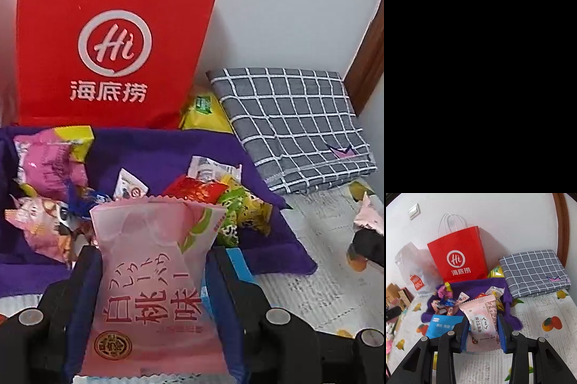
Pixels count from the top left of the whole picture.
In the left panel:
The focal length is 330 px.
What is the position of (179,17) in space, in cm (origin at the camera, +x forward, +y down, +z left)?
(33.7, -19.9, 1.0)

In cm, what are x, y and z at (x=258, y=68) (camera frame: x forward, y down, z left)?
(53.9, -21.5, -12.1)

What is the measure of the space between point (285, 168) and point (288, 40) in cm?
26.4

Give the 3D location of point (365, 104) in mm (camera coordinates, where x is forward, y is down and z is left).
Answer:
(686, -201, -422)

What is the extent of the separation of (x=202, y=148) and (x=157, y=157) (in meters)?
0.068

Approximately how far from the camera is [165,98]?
417 millimetres

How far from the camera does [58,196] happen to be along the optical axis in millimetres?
310

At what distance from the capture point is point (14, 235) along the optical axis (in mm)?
291

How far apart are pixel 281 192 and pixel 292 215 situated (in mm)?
38

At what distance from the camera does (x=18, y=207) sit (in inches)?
10.76

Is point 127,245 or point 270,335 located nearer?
point 270,335

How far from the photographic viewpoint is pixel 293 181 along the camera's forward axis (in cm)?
45.9

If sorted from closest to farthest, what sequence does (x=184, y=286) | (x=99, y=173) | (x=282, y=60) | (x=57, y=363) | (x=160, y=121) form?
(x=57, y=363)
(x=184, y=286)
(x=99, y=173)
(x=160, y=121)
(x=282, y=60)

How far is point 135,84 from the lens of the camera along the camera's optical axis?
1.259 ft

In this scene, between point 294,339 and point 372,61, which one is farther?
point 372,61

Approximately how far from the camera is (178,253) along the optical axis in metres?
0.111

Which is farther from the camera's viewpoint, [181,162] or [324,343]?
[181,162]

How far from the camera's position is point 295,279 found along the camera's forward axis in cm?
37.2

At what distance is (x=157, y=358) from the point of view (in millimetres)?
94

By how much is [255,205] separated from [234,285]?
0.274 m

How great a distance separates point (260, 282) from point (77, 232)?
0.205m

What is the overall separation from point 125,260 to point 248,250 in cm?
24.7

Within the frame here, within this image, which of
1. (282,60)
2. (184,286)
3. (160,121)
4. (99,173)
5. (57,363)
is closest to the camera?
(57,363)
